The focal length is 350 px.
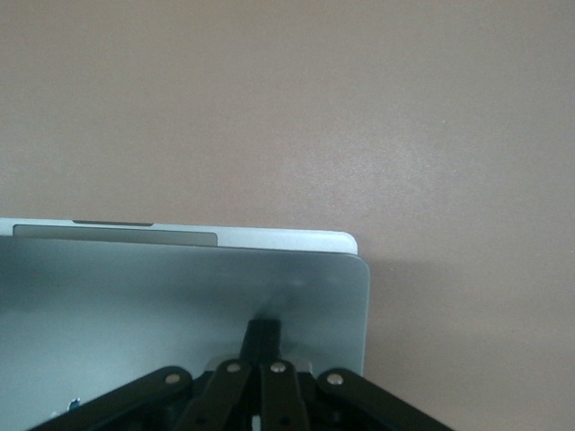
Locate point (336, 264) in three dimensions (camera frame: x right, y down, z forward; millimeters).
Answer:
(23, 23, 169)

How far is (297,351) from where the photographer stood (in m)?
0.172

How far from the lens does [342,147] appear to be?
0.213 meters

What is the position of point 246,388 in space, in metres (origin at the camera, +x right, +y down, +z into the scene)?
(-0.014, 0.054, 0.110)

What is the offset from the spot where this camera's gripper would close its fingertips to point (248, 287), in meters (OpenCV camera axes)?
(-0.010, -0.025, 0.007)

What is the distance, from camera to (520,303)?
0.203m

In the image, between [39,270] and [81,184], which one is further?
[81,184]

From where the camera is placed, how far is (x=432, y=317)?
0.677 ft

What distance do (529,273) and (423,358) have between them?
80 millimetres

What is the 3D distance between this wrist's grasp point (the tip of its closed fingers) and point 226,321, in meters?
0.024

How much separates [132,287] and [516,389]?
0.223 m

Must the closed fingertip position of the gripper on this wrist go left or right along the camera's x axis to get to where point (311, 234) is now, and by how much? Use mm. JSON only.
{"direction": "right", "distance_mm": 23}

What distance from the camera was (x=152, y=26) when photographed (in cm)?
22.4

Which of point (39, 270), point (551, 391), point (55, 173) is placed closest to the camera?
point (39, 270)

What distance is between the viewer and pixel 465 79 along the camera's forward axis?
20.9cm

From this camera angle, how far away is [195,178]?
219 mm

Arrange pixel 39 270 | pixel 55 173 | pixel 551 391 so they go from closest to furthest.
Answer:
pixel 39 270
pixel 551 391
pixel 55 173

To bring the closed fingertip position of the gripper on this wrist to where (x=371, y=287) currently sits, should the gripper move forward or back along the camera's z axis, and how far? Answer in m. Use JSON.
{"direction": "forward", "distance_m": 0.046}

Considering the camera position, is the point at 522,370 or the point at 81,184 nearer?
the point at 522,370

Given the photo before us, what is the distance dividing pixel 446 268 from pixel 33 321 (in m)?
0.229

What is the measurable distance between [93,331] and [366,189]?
6.65 inches

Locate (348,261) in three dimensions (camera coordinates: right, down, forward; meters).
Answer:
(0.028, 0.022, 0.169)

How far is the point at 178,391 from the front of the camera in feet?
0.343

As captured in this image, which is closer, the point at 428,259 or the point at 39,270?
the point at 39,270

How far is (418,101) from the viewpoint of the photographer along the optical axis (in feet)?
0.691

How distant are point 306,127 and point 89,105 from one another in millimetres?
143

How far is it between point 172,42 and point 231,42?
3.9 centimetres
